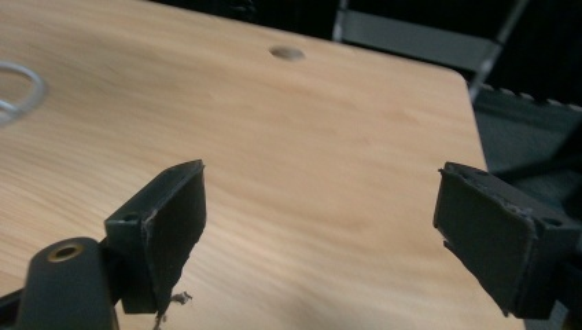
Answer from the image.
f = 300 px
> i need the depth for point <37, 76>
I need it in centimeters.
~30.5cm
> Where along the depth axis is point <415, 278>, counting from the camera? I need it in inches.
~7.0in
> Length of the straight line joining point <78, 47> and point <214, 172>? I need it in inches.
~12.2in
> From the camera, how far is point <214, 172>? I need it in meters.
~0.226m
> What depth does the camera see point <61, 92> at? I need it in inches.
~11.4in
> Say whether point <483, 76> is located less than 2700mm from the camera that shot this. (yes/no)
yes
